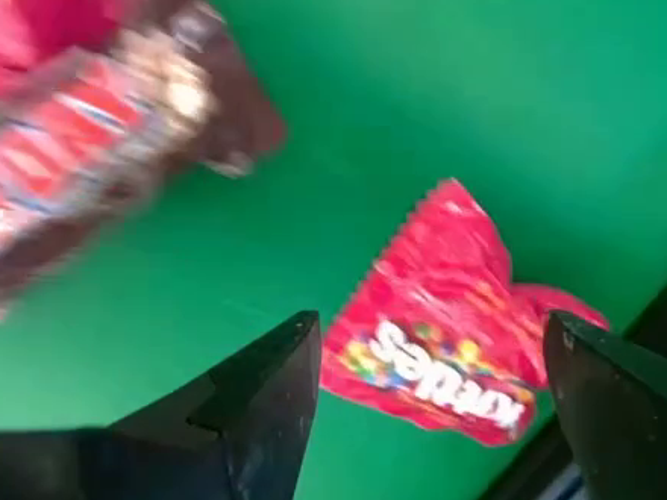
Q: From where the camera stands, is the brown-and-red bar at (75,132) or the crinkled red packet at (437,341) closer? Tell me briefly.
A: The brown-and-red bar is nearer.
Q: What's the camera depth reading for pixel (510,231)? A rough figure will do. Tell me briefly.
A: It's roughly 6in from the lens.
Q: Could you estimate how far pixel (26,382) is from the camera? A rough figure will do. Tell me briefly.
A: It's about 6in away.
Q: Could you tell me how far apart the crinkled red packet at (437,341) and the brown-and-red bar at (75,132) really are? A rough figure will do. Tell me briefly.
A: ~4in
Q: I want to know how far pixel (246,53) is from the camera. A rough figure will do. Tell me briefly.
A: Its depth is about 5in.
Q: What's the distance between pixel (510,231) and pixel (26,382)? A rough figure will do. Tell me briefly.
A: The distance is about 6in.
Q: How far off is pixel (364,71) from whoever took this picture? A rough figure will do. Tell me briefly.
A: It's 5in away.
Q: How far from the camera would you say pixel (572,90) is? A rough figure will do. Tell me briefly.
A: Approximately 5in.
